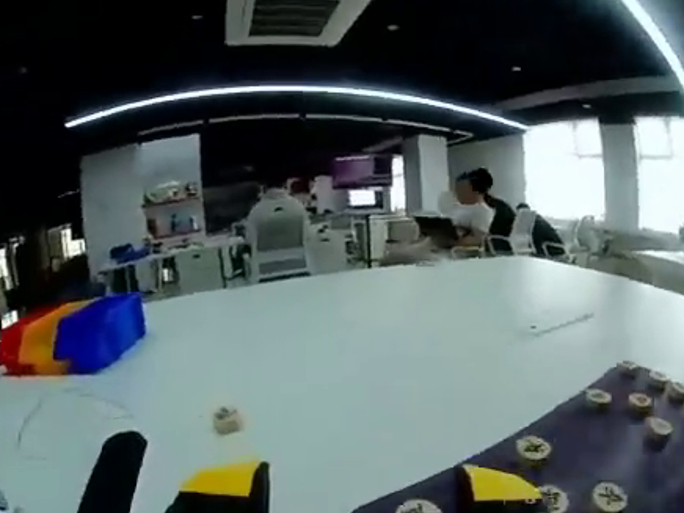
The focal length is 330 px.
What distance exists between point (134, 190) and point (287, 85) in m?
2.64

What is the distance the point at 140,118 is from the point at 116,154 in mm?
734

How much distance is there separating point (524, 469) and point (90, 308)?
0.63 meters

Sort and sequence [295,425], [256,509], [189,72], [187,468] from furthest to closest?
1. [189,72]
2. [295,425]
3. [187,468]
4. [256,509]

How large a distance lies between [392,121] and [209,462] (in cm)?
605.9

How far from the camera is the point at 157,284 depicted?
392.3 cm

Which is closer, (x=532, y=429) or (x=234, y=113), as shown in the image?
(x=532, y=429)

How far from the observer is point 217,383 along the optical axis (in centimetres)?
33.6

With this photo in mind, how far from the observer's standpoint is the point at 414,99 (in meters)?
4.16

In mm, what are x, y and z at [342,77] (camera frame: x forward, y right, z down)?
(3644, -6, -2213)

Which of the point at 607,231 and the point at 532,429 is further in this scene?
the point at 607,231

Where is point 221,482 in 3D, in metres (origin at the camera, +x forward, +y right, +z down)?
(0.078, -0.038, 0.066)

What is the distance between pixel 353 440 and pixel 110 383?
1.093 feet

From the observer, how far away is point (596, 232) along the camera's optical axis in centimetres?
377.9

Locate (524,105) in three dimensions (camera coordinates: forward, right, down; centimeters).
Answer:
(404.6, 263.2, -238.4)

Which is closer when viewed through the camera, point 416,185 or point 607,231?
point 607,231

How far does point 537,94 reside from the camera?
376.5 centimetres

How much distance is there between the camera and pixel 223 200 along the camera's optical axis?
510.7 cm

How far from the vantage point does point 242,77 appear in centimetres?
324.7

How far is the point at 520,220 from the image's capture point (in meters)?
3.31

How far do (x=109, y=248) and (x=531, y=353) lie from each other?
17.052ft

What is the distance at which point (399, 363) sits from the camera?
0.36 metres

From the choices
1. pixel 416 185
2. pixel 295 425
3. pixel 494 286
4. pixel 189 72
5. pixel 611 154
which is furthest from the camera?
pixel 416 185
